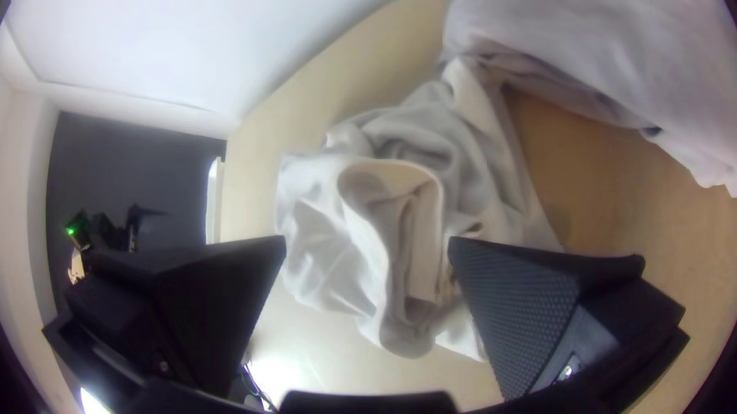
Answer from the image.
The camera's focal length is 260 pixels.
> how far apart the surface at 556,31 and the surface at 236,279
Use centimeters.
roughly 18.9cm
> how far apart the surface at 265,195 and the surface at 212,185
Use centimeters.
roughly 88.3cm
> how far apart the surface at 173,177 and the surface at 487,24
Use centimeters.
roughly 195.0cm
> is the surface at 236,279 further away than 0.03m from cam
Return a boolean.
True
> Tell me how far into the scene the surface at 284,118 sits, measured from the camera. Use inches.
18.3in from the camera.
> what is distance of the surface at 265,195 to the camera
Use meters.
The depth is 0.488m.
